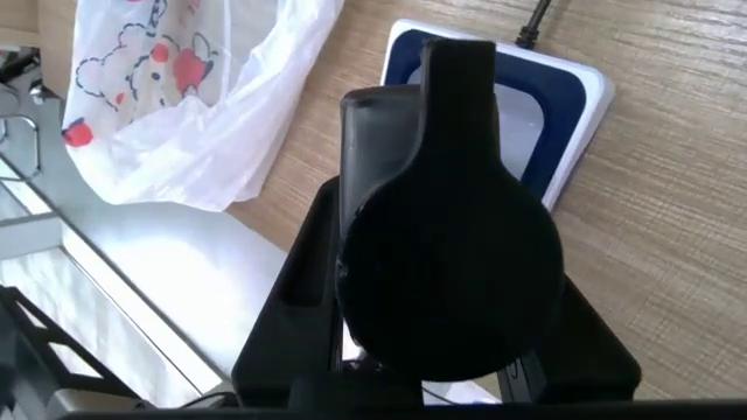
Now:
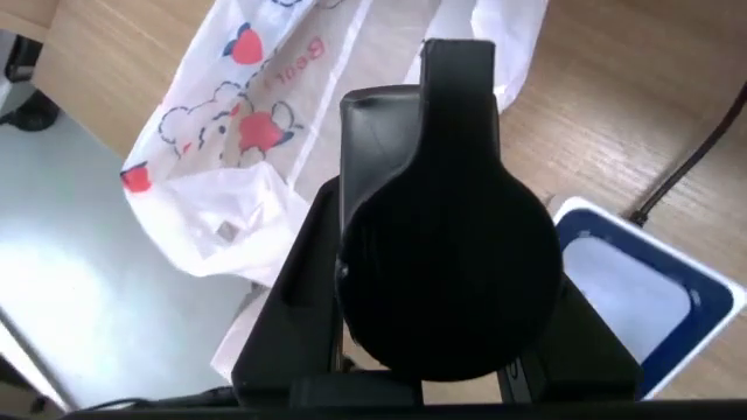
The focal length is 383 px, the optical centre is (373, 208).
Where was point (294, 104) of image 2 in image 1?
[206, 31]
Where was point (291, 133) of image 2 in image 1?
[211, 62]
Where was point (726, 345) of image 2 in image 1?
[668, 171]
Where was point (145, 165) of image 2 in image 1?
[83, 121]
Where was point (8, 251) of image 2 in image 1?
[132, 245]
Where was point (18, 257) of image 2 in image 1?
[139, 248]
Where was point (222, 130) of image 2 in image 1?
[155, 76]
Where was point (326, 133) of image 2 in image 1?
[235, 51]
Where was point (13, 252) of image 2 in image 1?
[135, 245]
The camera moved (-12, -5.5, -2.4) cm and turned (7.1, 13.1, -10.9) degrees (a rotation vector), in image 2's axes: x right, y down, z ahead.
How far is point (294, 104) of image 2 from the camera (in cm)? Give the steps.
In image 1: (206, 31)
Lens distortion: small
Without the rotation = (206, 31) rotated by (-7.1, -13.1, 10.9) degrees = (139, 30)
Parallax in x = 139 - 294 = -155 px
Pixels from centre = 139 - 373 = -234 px
Depth = (focal length * move right - pixels from centre * move ahead) / parallax = (383 * (-12) - (-234) * (-2.4)) / (-155) = (-4596 - 561.6) / (-155) = -5157.6 / (-155) = 33.3 cm
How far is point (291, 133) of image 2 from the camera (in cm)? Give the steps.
In image 1: (211, 62)
Lens distortion: small
Without the rotation = (211, 62) rotated by (-7.1, -13.1, 10.9) degrees = (136, 61)
Parallax in x = 136 - 291 = -155 px
Pixels from centre = 136 - 373 = -237 px
Depth = (focal length * move right - pixels from centre * move ahead) / parallax = (383 * (-12) - (-237) * (-2.4)) / (-155) = (-4596 - 568.8) / (-155) = -5164.8 / (-155) = 33.3 cm
